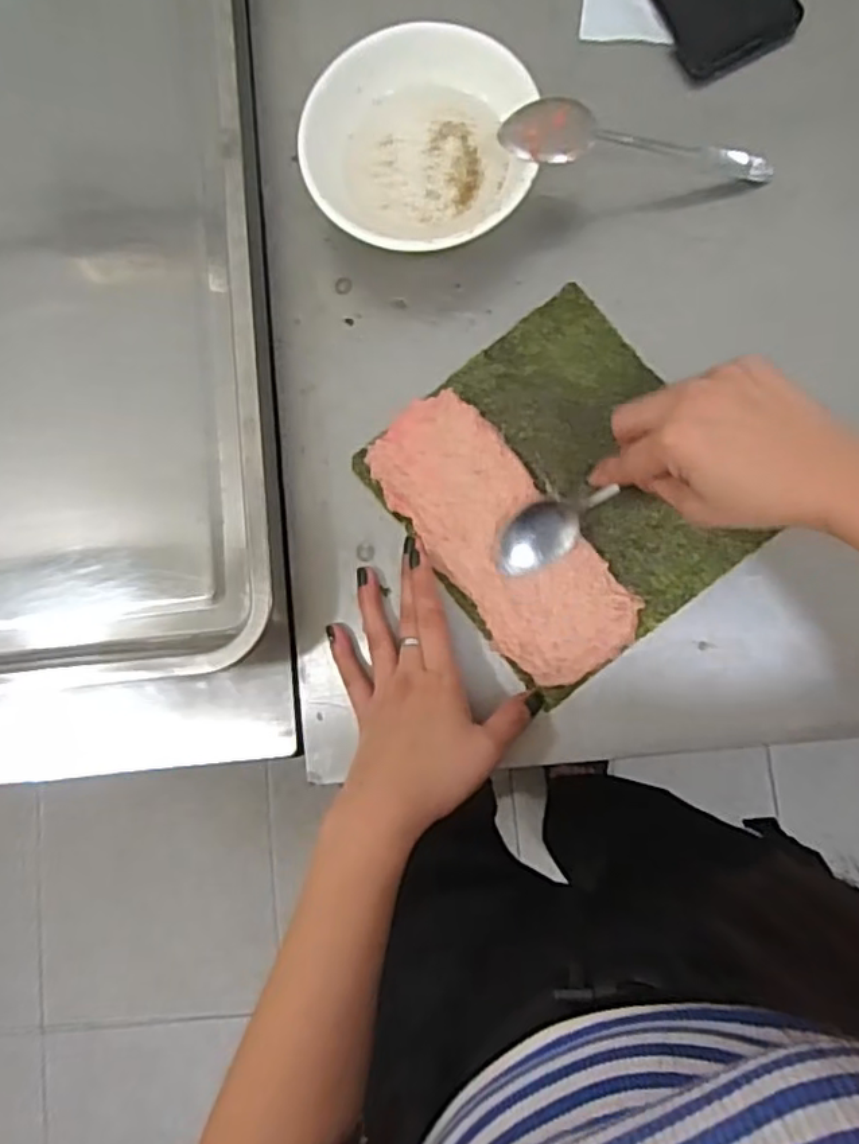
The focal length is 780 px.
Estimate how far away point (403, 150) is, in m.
0.455
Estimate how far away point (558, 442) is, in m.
0.471
